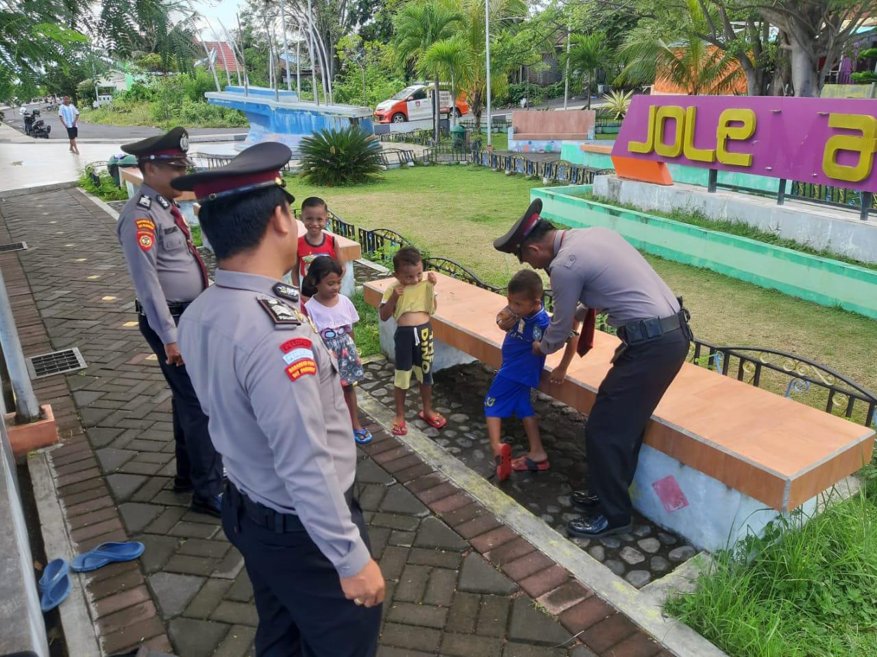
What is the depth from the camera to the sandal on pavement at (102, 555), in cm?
337.7
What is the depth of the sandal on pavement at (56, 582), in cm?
316.6
